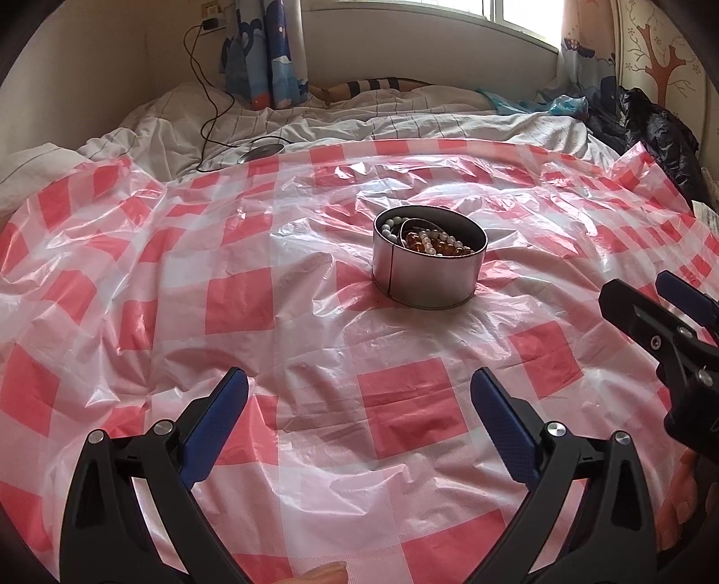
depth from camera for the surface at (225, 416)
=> 8.9 cm.
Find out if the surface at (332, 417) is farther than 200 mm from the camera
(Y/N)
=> N.
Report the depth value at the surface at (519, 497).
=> 10.6 cm.
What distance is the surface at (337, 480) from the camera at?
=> 12.8 cm.
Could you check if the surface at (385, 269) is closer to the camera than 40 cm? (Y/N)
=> Y.
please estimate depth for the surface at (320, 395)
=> 16.4 cm.
